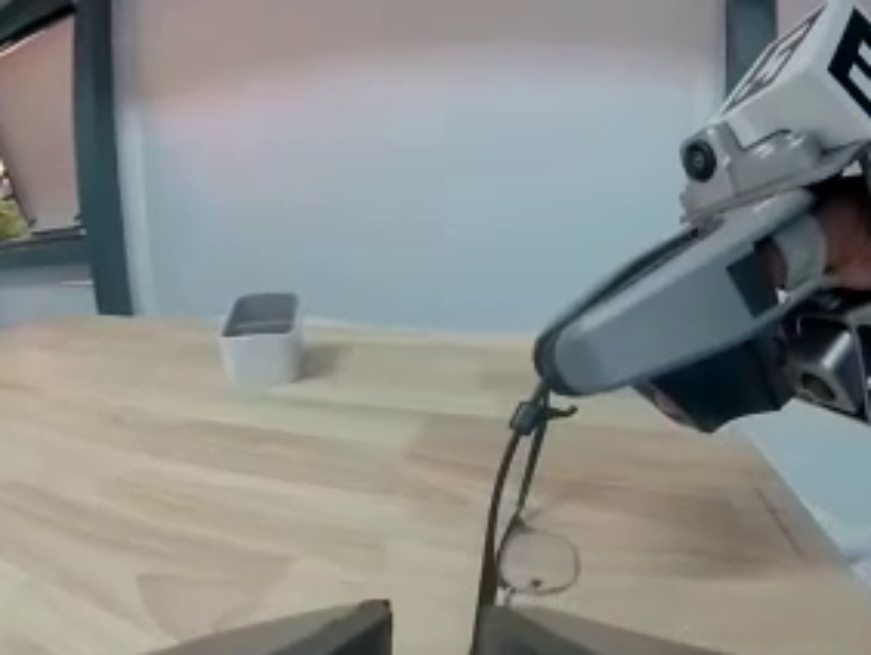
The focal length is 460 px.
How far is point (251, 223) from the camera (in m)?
1.216
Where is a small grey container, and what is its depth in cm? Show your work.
Location: (264, 335)
Edges: (220, 341), (298, 341)
Size in the image = 298 − 220 = 78 px
True size ≈ 9.2 cm
Depth = focal length × true size ÷ size in the image = 460 × 9.2 ÷ 78 = 54.3 cm
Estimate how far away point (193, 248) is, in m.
1.278
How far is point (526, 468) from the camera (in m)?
0.365
